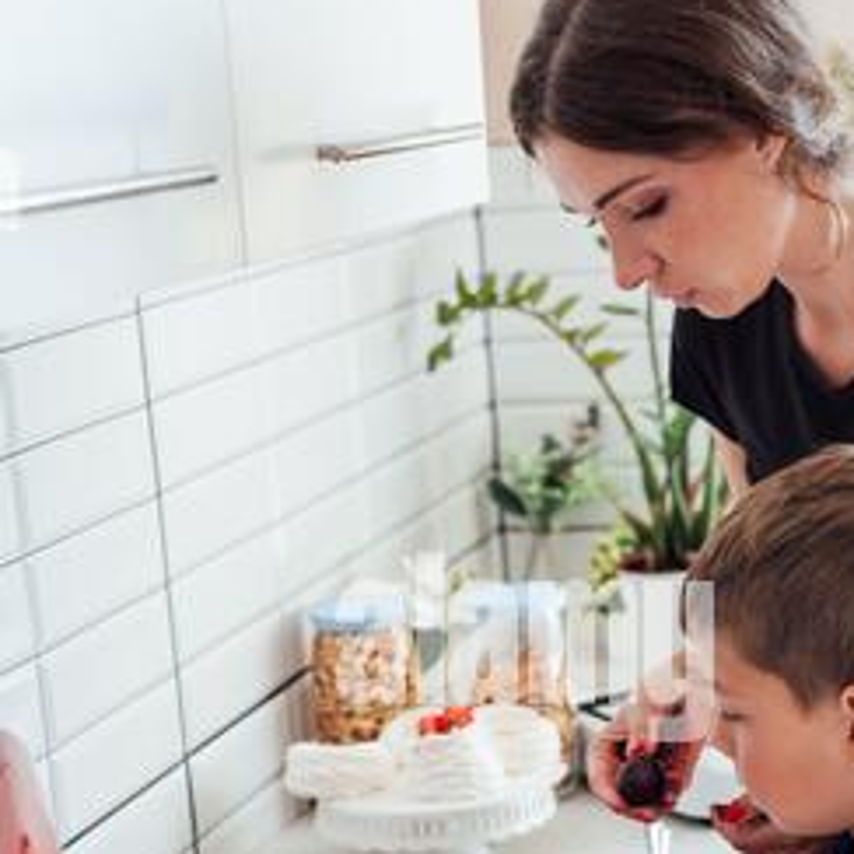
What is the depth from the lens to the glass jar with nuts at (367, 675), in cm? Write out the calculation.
Edges: (362, 588), (361, 741)
Real size across the line of sight ~ 15.7 cm
Size in the image = sqrt((362 - 361)**2 + (741 - 588)**2) = 153 px
Focal length ~ 2080 px
Distance = focal length * real size / size in the image = 2080 * 15.7 / 153 = 213.4 cm
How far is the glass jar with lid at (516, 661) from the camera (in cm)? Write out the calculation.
Edges: (555, 585), (564, 761)
Real size across the line of sight ~ 18.5 cm
Size in the image = sqrt((564 - 555)**2 + (761 - 585)**2) = 176 px
Distance = focal length * real size / size in the image = 2080 * 18.5 / 176 = 218.6 cm
